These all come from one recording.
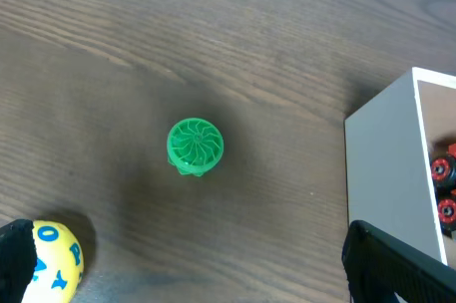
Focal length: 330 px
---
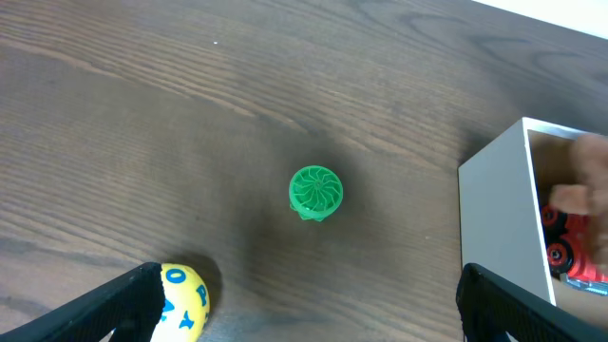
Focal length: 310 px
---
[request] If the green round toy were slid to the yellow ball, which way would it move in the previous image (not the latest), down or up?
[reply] down
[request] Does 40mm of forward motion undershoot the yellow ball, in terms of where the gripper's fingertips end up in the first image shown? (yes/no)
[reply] yes
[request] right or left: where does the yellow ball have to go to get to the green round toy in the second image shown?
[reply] right
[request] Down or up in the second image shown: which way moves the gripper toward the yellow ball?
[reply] down
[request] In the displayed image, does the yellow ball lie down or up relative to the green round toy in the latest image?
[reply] down
